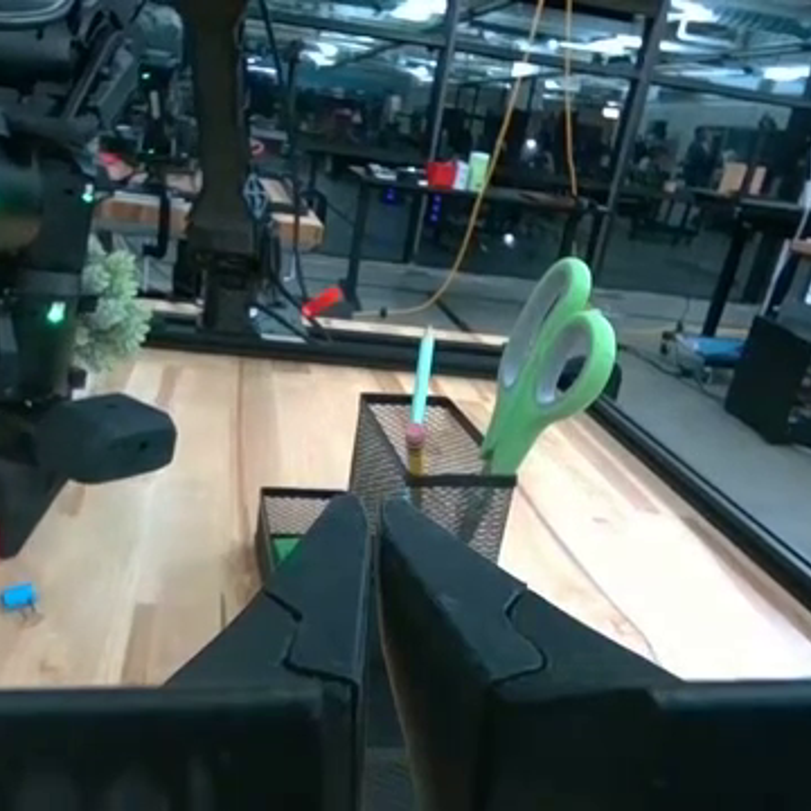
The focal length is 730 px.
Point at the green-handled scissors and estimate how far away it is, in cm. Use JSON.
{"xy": [562, 330], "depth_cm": 30.0}
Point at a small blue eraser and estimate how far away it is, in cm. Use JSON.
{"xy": [16, 598], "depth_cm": 35.3}
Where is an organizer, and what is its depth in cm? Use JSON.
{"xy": [458, 494], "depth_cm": 32.7}
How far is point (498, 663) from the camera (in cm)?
6.1
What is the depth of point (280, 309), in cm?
79.5
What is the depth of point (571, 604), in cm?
41.8
